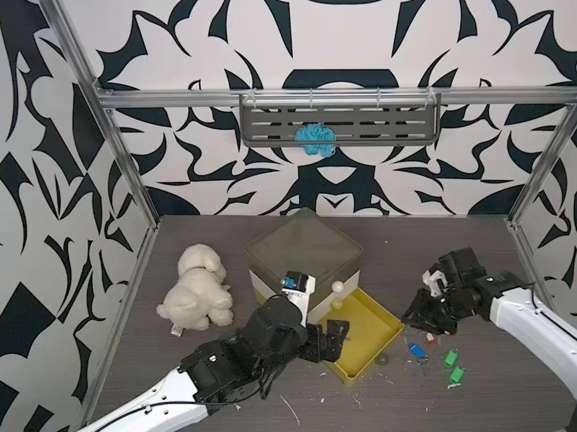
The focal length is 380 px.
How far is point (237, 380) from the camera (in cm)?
49.9
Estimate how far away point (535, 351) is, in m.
0.537
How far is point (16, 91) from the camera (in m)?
0.710
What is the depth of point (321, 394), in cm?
87.1
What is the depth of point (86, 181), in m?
0.919
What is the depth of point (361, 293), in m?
0.975
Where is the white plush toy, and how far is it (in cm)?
(201, 292), 92.4 cm
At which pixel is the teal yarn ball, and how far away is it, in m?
(313, 131), 0.927 m
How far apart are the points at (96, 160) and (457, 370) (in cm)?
102.8
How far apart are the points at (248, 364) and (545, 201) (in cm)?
102.9
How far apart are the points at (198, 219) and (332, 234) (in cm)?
54.9
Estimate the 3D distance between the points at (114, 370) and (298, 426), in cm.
46.0
